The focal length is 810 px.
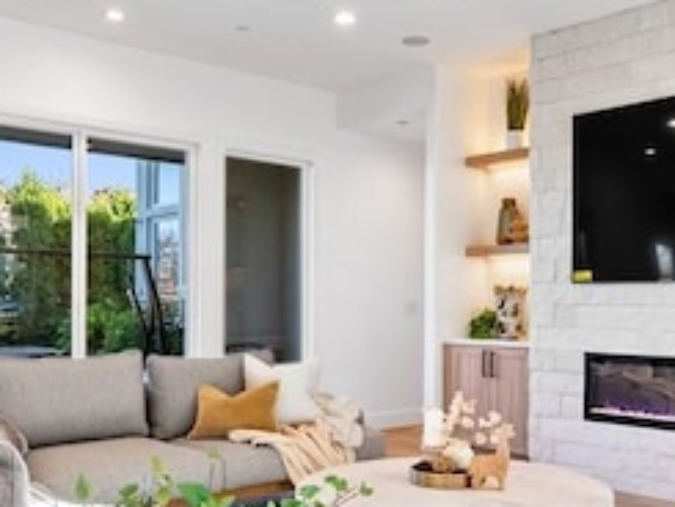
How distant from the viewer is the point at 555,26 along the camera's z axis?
538cm

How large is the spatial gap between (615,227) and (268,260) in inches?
120

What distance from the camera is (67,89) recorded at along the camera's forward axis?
19.2 feet

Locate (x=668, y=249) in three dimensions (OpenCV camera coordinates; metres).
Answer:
(2.04, -0.02, 4.82)

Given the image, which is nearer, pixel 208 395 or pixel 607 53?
pixel 208 395

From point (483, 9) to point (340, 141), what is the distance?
2414 mm

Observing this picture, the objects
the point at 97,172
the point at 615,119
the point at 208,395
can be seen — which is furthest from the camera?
the point at 97,172

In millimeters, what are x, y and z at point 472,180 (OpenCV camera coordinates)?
(1106, -580, 6460)

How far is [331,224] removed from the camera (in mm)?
7170

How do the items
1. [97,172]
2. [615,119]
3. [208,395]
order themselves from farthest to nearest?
[97,172], [615,119], [208,395]

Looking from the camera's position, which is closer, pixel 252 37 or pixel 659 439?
pixel 659 439

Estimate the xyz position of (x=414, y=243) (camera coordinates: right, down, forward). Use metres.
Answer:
(0.77, -0.08, 7.79)

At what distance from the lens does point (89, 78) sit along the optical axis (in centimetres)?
596

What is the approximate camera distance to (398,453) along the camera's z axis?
5.92 meters

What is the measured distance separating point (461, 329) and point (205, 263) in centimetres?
208

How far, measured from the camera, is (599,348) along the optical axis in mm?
5140

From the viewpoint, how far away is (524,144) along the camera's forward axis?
6.16 meters

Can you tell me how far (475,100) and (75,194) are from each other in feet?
10.2

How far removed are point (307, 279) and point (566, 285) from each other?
8.03 feet

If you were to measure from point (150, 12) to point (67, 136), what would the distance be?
1.17m

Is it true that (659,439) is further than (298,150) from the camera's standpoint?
No

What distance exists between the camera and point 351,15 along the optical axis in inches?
208

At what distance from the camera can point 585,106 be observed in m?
5.27
